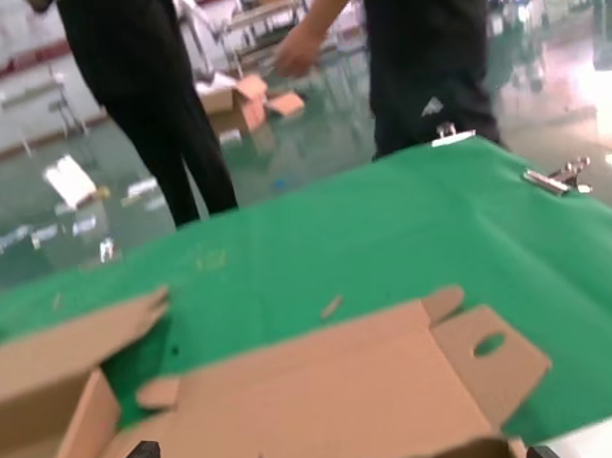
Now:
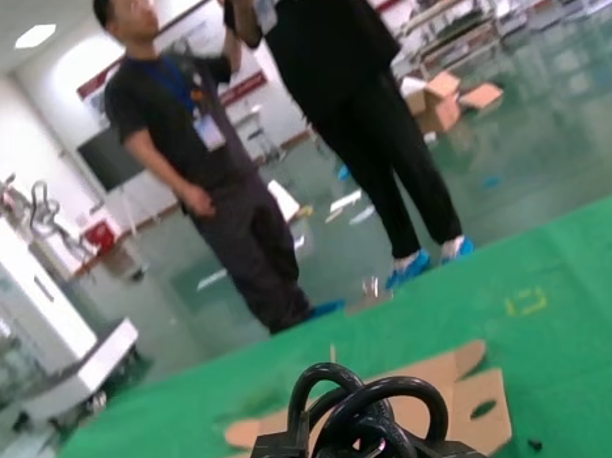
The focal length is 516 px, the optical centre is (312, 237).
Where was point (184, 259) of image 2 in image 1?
out of view
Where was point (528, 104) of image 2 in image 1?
[331, 117]
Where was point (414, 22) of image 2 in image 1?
[235, 22]
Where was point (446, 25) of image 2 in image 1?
[266, 31]
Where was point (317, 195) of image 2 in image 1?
[120, 178]
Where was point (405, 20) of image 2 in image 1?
[227, 17]
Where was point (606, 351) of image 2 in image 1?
[242, 290]
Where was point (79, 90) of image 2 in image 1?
out of view
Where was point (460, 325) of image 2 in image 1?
[161, 276]
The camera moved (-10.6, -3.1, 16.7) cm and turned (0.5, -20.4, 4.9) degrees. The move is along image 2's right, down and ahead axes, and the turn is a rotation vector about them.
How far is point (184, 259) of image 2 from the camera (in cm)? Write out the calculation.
Same point in image 1: out of view, so can't triangulate
Estimated depth: about 496.4 cm
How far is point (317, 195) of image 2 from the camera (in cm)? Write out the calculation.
Same point in image 1: (120, 178)
Lens distortion: small
Without the rotation = (120, 178) rotated by (-0.5, 20.4, -4.9) degrees = (308, 194)
Disparity in x = 308 - 317 = -9 px, too small to triangulate
Estimated depth: about 444.6 cm
